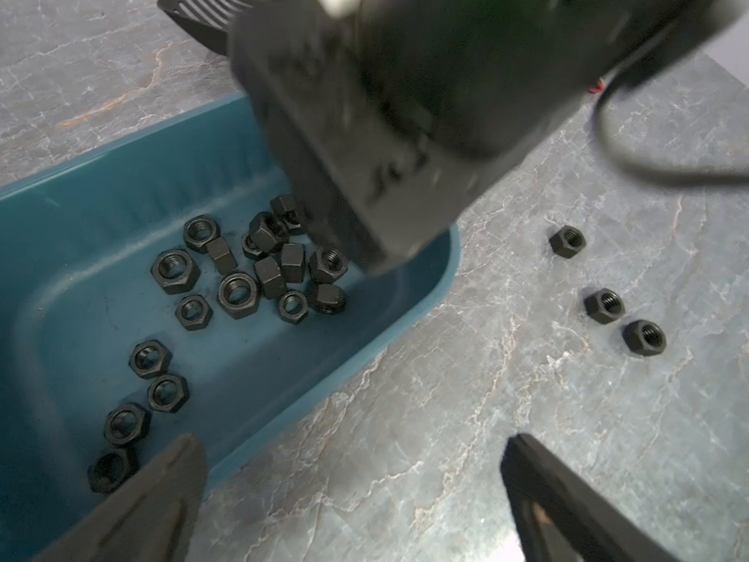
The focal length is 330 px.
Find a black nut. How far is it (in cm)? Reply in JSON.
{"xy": [148, 361], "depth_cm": 19.0}
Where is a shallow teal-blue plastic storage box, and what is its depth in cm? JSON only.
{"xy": [22, 299], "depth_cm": 18.7}
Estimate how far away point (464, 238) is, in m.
0.256
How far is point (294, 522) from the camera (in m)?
0.171
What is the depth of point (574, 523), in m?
0.064
